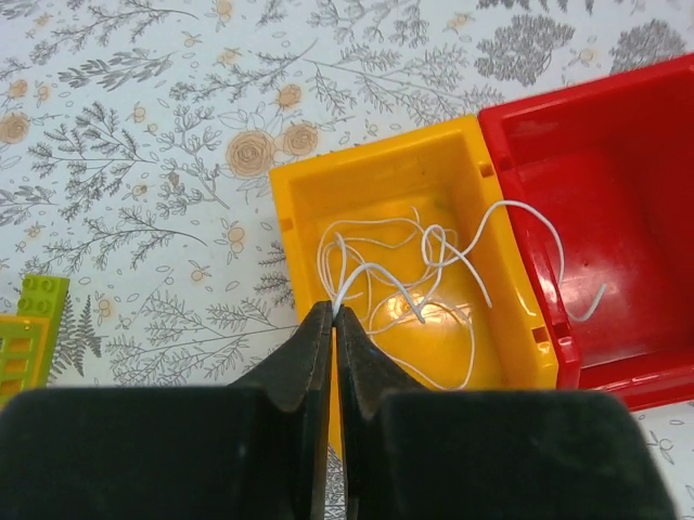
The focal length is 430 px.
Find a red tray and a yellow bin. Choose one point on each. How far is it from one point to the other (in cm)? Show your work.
Red tray: at (596, 154), depth ≈ 29.1 cm
Yellow bin: at (435, 170), depth ≈ 26.9 cm
Gap in the image plane ≈ 11.9 cm
Depth gap = 29.1 - 26.9 = 2.2 cm
Distance = sqrt(gap in the image plane^2 + depth gap^2) = sqrt(11.9^2 + 2.2^2) = 12.1 cm
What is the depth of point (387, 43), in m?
0.333
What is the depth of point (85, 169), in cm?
35.2
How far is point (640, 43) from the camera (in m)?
0.305
